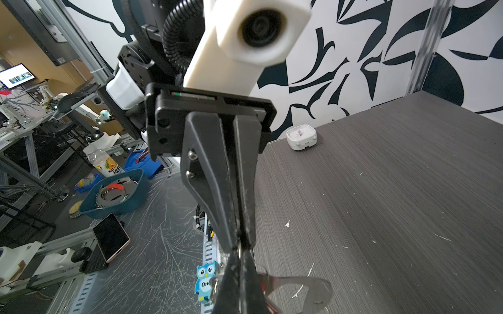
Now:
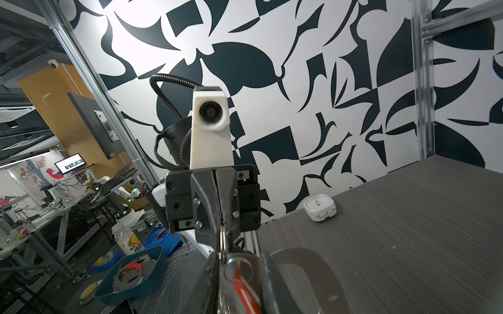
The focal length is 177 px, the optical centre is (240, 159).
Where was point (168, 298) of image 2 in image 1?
[154, 213]
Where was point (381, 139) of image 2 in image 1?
[377, 69]
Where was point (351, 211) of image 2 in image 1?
[329, 142]
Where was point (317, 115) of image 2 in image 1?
[318, 30]
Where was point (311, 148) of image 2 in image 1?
[303, 73]
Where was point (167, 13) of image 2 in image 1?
out of view
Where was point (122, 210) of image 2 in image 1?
[93, 133]
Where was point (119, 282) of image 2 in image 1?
[102, 200]
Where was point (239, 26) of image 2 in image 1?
out of view
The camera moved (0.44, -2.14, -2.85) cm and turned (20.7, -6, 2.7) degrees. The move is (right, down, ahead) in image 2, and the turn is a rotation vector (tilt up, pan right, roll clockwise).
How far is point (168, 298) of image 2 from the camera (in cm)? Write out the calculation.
In image 1: (154, 213)
Lens distortion: small, but non-square pixels can throw off triangulation
Estimated depth ≈ 55.9 cm
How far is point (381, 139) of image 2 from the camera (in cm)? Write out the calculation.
In image 1: (377, 69)
Lens distortion: small, but non-square pixels can throw off triangulation
Estimated depth ≈ 68.5 cm
